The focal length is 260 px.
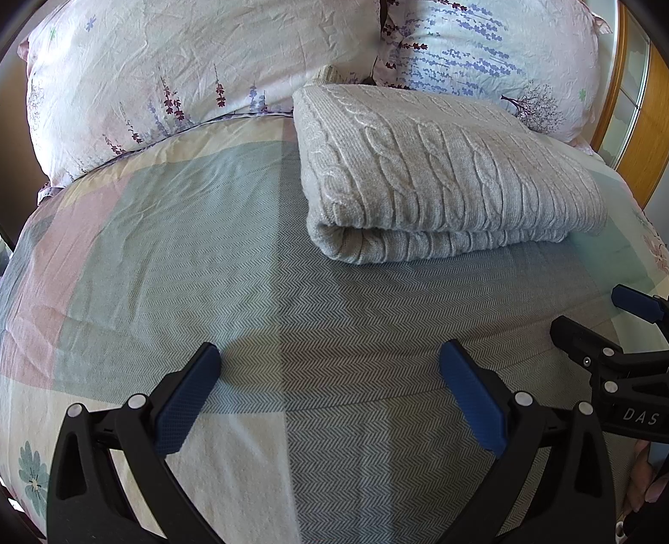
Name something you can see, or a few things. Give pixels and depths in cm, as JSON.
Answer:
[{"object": "bed cover", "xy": [204, 250], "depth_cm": 12.6}]

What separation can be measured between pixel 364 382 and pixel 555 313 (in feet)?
0.371

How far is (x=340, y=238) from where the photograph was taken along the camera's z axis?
0.117m

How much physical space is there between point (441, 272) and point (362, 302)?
44 millimetres

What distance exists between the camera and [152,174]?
7.17 inches

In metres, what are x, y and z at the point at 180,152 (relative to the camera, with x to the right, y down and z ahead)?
(-0.147, -0.115, 0.202)

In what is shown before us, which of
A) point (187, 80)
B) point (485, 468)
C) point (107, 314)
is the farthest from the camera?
point (187, 80)

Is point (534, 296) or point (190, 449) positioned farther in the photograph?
point (534, 296)

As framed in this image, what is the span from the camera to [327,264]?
0.399 ft

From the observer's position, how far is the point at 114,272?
115mm

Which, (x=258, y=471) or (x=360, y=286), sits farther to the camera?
(x=360, y=286)

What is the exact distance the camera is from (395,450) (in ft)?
0.242

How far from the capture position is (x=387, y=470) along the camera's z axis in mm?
69

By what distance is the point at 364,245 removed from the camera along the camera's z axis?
0.120 meters

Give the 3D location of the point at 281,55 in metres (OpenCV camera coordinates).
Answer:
(-0.058, -0.237, 0.211)

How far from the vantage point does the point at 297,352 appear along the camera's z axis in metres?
0.096

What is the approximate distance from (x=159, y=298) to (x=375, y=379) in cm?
10.5

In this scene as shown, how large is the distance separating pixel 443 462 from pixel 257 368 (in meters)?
0.078
